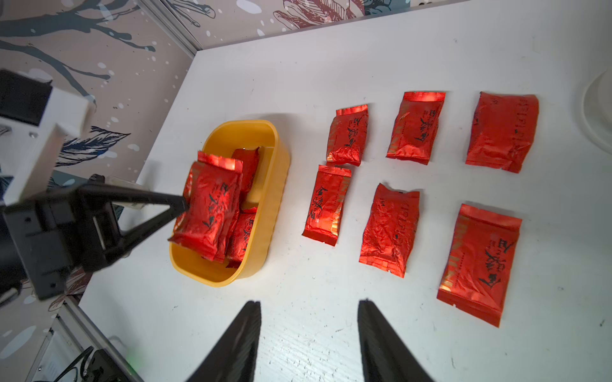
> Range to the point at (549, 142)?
I'd say 247 millimetres.
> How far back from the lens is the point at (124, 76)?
I'd estimate 569 millimetres.
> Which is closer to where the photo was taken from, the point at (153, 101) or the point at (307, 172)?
The point at (307, 172), it seems.
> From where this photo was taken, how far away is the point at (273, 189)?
337 millimetres or so.
